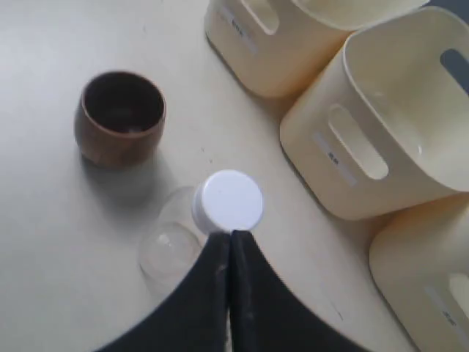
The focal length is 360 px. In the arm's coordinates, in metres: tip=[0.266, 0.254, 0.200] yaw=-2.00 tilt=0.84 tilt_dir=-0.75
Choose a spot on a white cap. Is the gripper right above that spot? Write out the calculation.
White cap: pixel (229, 201)
Where the gripper would land: (140, 298)
Gap right in the picture: about 0.022 m
Gap up in the picture: about 0.042 m
Picture right, in the arm's axes = (cos(yaw), sin(yaw)) = (cos(-2.00), sin(-2.00)) = (-0.416, -0.909)
Picture up, in the arm's axes = (-sin(yaw), cos(yaw)) = (0.909, -0.416)
Move = gap right * picture right + gap up * picture up = 0.022 * (-0.416, -0.909) + 0.042 * (0.909, -0.416) = (0.029, -0.037) m
Goal = tip + move = (0.266, 0.254) + (0.029, -0.037) = (0.295, 0.217) m
Length of the move = sqrt(0.029^2 + (-0.037)^2) = 0.047 m
Lined up (within 0.02 m)? 0.047 >= 0.02, so no
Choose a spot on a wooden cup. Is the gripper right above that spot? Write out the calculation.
Wooden cup: pixel (121, 111)
Where the gripper would land: (140, 298)
Gap right in the picture: about -0.040 m
Gap up in the picture: about 0.159 m
Picture right, in the arm's axes = (cos(yaw), sin(yaw)) = (cos(-2.00), sin(-2.00)) = (-0.416, -0.909)
Picture up, in the arm's axes = (-sin(yaw), cos(yaw)) = (0.909, -0.416)
Move = gap right * picture right + gap up * picture up = -0.040 * (-0.416, -0.909) + 0.159 * (0.909, -0.416) = (0.161, -0.030) m
Goal = tip + move = (0.266, 0.254) + (0.161, -0.030) = (0.427, 0.224) m
Length of the move = sqrt(0.161^2 + (-0.030)^2) = 0.164 m
Lined up (within 0.02 m)? 0.164 >= 0.02, so no
